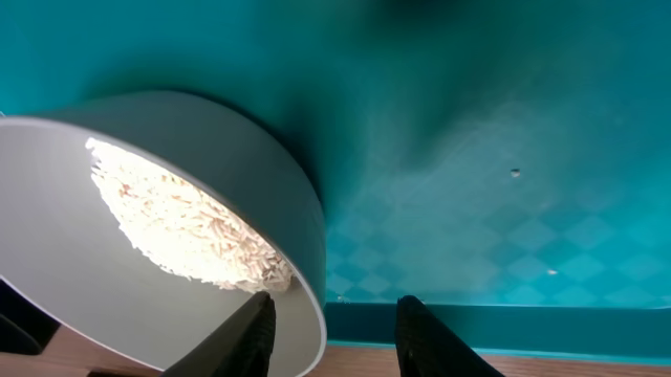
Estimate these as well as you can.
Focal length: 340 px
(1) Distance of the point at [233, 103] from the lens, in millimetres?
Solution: About 112mm.
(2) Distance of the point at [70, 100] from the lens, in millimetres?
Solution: About 128mm.
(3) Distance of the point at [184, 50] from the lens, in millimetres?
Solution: About 105mm.
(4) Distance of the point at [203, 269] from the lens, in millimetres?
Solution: About 149mm.
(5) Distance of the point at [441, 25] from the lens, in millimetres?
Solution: About 85mm.
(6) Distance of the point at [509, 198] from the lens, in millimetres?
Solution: About 112mm.
